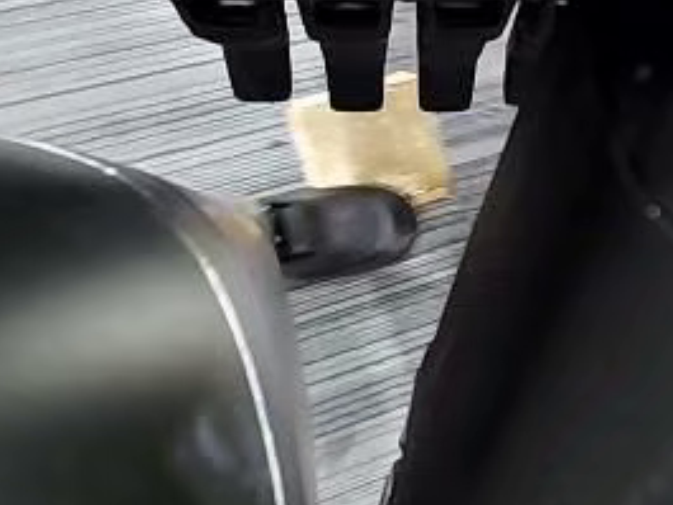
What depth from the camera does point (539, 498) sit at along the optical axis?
0.064 meters

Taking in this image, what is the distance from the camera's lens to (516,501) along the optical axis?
66mm

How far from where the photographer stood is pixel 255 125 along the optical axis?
2.076 feet

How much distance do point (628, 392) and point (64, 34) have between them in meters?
0.640

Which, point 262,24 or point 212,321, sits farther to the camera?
point 262,24

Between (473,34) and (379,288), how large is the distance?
508mm

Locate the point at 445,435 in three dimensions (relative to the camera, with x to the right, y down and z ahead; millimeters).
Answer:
(10, 17, 72)

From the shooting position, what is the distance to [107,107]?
24.43 inches

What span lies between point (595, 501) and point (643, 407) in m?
0.010

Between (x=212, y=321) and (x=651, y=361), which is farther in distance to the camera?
(x=212, y=321)

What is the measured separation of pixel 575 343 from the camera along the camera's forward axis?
0.186 feet

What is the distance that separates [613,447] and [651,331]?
0.43 inches

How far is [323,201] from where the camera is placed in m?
0.596

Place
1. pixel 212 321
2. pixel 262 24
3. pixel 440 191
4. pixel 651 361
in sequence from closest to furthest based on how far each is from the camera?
pixel 651 361
pixel 212 321
pixel 262 24
pixel 440 191

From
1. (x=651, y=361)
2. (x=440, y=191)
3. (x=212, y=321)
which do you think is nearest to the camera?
(x=651, y=361)

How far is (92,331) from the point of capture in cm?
8.4

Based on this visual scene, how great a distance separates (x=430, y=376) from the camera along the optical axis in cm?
7.9

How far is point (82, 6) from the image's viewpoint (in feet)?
2.058

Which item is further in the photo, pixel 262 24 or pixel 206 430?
pixel 262 24

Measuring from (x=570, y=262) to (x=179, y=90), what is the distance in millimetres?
605

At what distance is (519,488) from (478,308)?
15mm

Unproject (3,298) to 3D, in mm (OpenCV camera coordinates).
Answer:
(-33, 4, 81)

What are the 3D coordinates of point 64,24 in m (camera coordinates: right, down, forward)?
(-0.212, -0.180, 0.624)
